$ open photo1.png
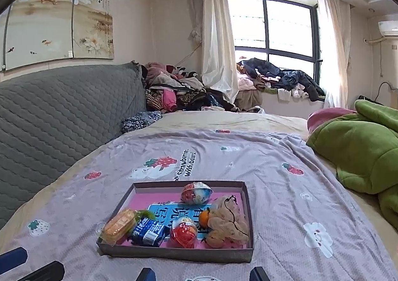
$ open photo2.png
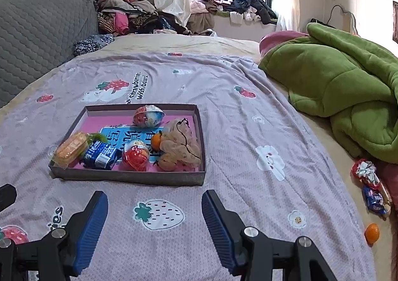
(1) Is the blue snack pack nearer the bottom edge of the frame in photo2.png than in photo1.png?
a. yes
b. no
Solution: b.
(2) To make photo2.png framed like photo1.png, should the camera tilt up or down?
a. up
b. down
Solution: a.
